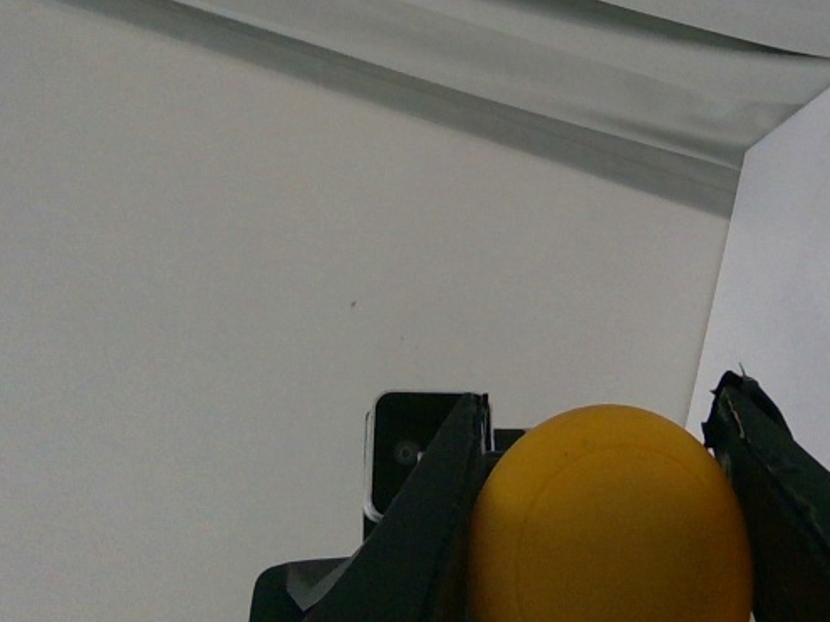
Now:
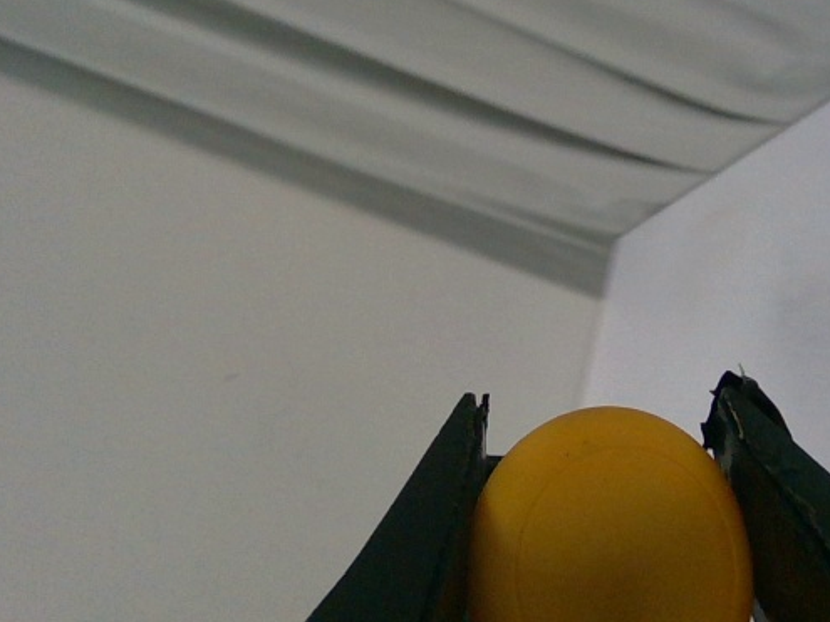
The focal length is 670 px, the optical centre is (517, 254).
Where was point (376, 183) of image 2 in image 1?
[483, 102]
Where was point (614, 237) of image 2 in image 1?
[741, 148]
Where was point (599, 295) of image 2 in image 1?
[723, 213]
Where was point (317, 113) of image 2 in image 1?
[417, 27]
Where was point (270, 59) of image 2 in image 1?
out of view
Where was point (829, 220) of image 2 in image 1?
out of view
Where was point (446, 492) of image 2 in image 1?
on the gripper
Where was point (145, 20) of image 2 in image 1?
out of view
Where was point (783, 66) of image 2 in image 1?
out of view
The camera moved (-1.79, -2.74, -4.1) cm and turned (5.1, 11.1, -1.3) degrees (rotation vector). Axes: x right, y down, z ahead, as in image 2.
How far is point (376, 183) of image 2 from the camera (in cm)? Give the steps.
In image 1: (483, 102)
Lens distortion: small
With the camera's turn undone = (483, 102) rotated by (-5.1, -11.1, 1.3) degrees = (354, 158)
Disparity in y = 158 − 183 = -25 px
Pixels from centre = 158 − 254 = -96 px
Depth = (focal length × move down − pixels from centre × move ahead) / disparity = (670 × (-2.74) − (-96) × (-4.1)) / (-25) = (-1835.8 − 393.6) / (-25) = -2229.4 / (-25) = 89.2 cm
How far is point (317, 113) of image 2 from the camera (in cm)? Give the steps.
In image 1: (417, 27)
Lens distortion: small
With the camera's turn undone = (417, 27) rotated by (-5.1, -11.1, 1.3) degrees = (288, 79)
Disparity in y = 79 − 113 = -34 px
Pixels from centre = 79 − 254 = -175 px
Depth = (focal length × move down − pixels from centre × move ahead) / disparity = (670 × (-2.74) − (-175) × (-4.1)) / (-34) = (-1835.8 − 717.5) / (-34) = -2553.3 / (-34) = 75.1 cm
